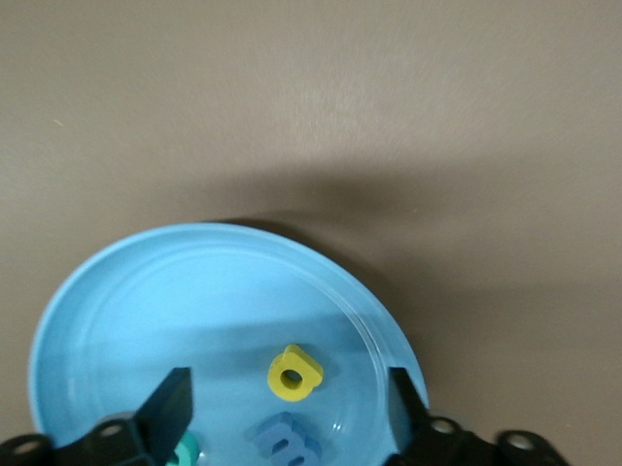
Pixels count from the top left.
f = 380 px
The blue plate located at column 212, row 298 — how much sideways and how much up or down to line up (millimetres)? Roughly is fine. Digits only. Positive means left and up.
(42, 28)
Give the along-axis distance from the fingertip plane to the blue plate located at column 212, row 298. Report lengths in millimetres. Roughly is fine. Digits only.
30
